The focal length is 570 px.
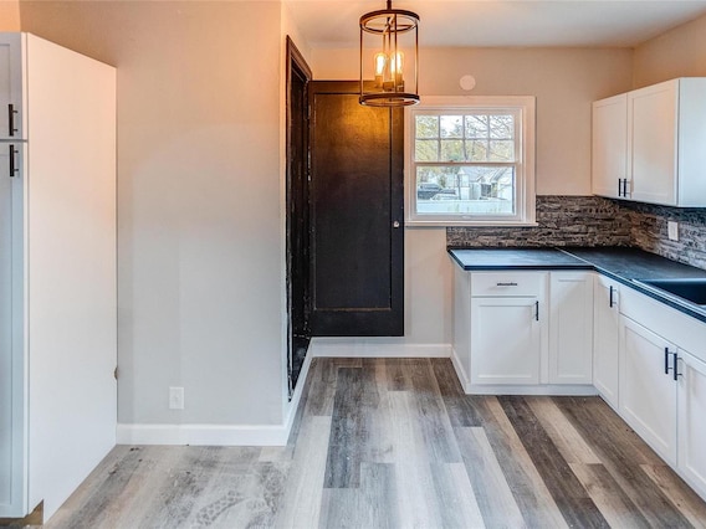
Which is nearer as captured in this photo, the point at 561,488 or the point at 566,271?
the point at 561,488

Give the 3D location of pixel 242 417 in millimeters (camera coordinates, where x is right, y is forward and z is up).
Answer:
(-591, 3091, -824)

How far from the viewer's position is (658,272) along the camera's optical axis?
129 inches

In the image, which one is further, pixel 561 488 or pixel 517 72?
pixel 517 72

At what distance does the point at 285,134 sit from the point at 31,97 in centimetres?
123

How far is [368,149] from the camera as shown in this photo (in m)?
4.25

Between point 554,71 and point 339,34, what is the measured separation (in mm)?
1670

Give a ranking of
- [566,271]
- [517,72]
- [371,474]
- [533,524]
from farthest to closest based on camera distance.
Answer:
[517,72] → [566,271] → [371,474] → [533,524]

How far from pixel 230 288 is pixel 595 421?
7.37 ft

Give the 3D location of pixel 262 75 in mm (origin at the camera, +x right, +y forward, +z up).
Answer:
(-463, 2955, 973)

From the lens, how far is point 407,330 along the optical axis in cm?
460

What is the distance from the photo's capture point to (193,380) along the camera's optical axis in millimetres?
3076

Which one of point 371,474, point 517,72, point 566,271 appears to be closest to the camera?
point 371,474

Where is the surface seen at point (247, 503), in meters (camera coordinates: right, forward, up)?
(-0.46, 2.51, -1.04)

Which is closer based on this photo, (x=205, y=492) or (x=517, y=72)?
(x=205, y=492)

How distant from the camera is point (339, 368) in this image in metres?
4.39

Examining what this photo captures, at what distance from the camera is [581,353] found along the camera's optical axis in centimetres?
370

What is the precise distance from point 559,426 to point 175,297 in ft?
7.47

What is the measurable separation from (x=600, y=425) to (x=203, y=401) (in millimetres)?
2257

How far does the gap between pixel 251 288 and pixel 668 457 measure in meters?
2.19

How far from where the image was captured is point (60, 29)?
2978 millimetres

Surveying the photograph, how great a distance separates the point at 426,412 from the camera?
3516 mm

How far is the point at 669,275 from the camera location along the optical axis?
3190mm
